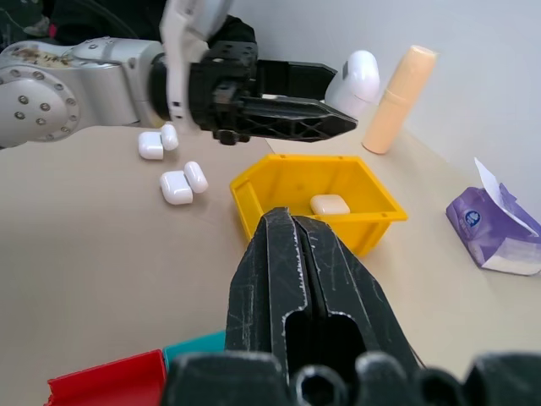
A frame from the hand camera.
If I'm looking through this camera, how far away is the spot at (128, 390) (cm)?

24 centimetres

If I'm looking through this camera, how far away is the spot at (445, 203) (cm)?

56 centimetres

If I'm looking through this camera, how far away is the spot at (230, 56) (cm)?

23 centimetres

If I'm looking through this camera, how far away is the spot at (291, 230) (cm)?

8 centimetres

